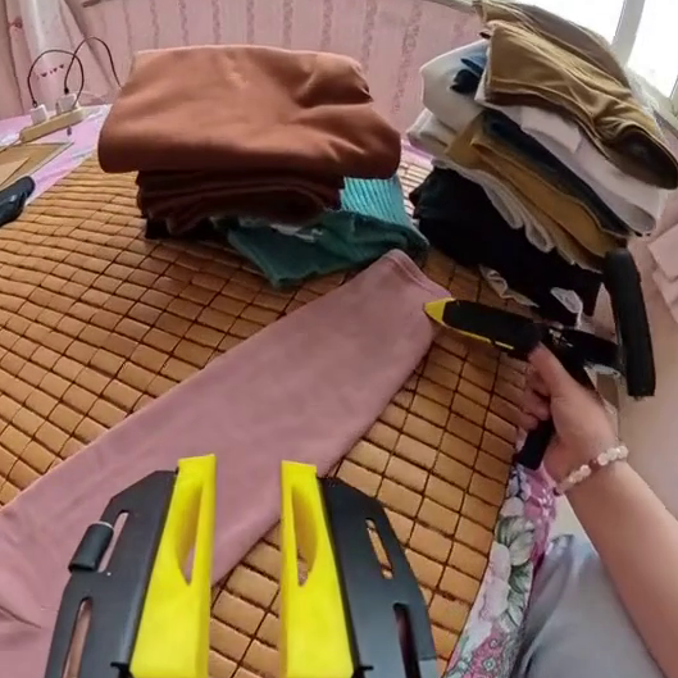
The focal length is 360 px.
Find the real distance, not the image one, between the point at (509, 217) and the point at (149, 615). 49.6 centimeters.
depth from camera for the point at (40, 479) 23.0 centimeters.
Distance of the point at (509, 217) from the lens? 42.6 centimeters.
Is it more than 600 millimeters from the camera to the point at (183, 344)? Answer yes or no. No.
